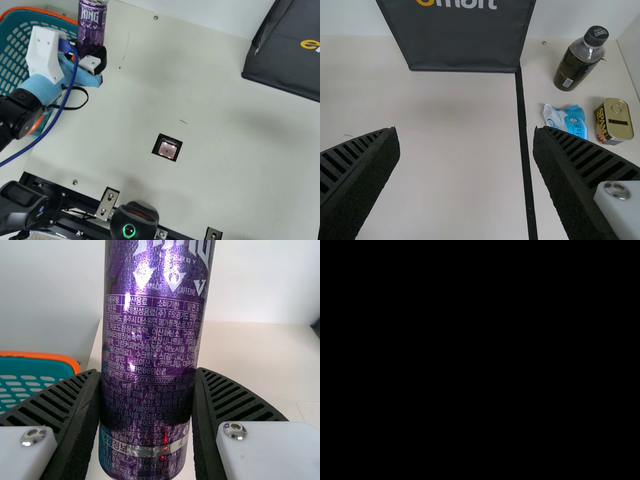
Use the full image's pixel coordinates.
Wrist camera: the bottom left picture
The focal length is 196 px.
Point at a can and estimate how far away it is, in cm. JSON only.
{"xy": [150, 340], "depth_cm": 9.0}
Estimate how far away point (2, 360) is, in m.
0.291
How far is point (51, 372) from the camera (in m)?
0.306
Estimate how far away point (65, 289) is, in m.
0.379
